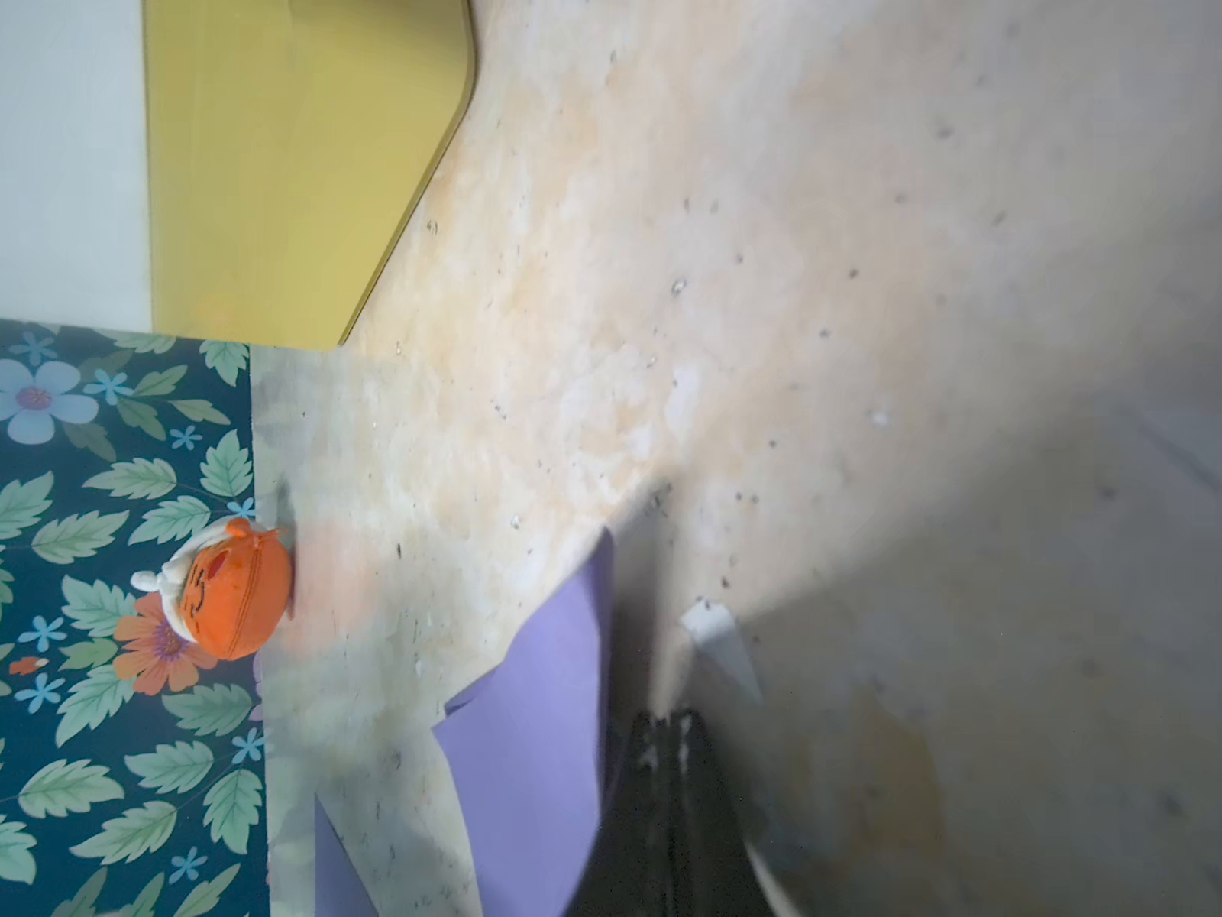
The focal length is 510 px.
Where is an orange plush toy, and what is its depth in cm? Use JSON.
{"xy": [225, 581], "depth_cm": 36.5}
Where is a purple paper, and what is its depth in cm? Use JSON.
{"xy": [520, 733], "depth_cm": 13.5}
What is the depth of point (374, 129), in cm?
16.7
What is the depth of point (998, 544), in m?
0.064
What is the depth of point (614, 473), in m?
0.117
